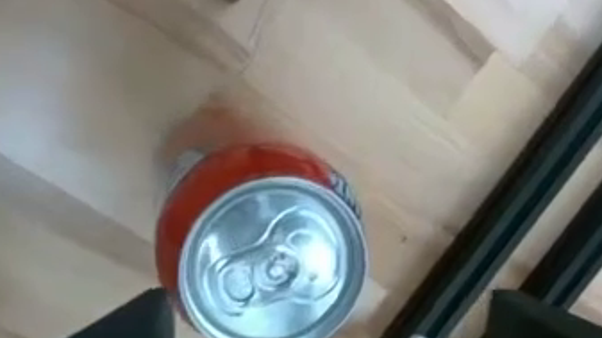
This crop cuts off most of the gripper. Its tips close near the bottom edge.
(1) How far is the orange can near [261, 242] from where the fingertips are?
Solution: 5.6 cm
